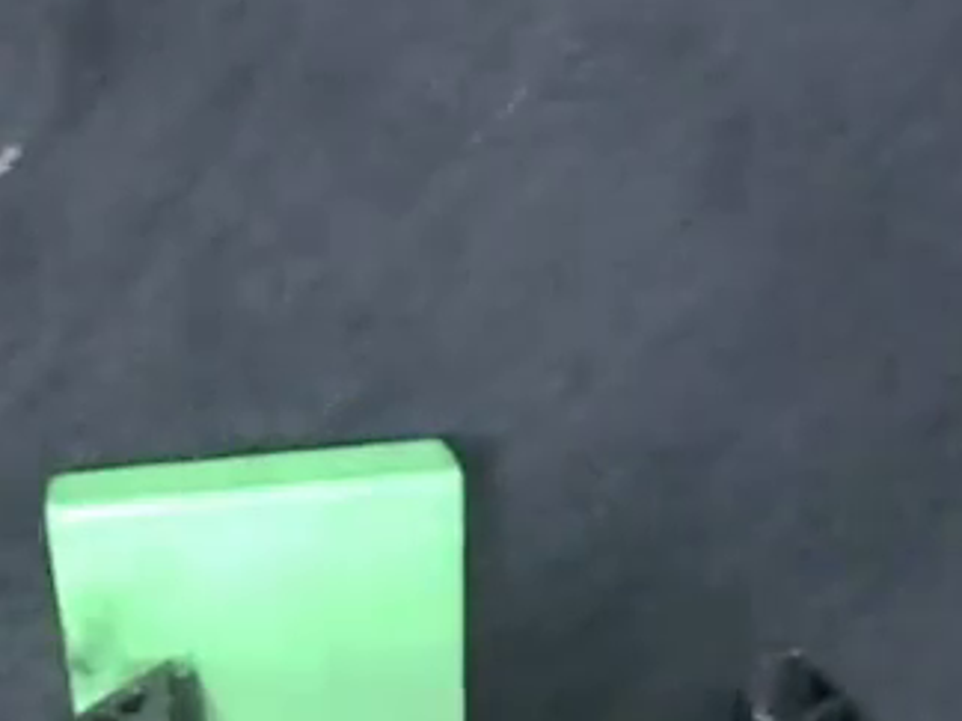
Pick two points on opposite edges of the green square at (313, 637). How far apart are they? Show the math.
Actual size ≈ 3.5 cm
Edges: (66, 661), (465, 623)
Size in pixels = sqrt((465 - 66)^2 + (661 - 623)^2) = 401 px
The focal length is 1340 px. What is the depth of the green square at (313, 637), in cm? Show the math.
Depth = focal length * actual size / size in pixels = 1340 * 3.5 / 401 = 11.7 cm
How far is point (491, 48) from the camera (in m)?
0.110
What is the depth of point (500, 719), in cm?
13.3
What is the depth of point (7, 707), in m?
0.123
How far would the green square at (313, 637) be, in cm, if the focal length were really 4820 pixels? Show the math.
Depth = focal length * actual size / size in pixels = 4820 * 3.5 / 401 = 42.1 cm
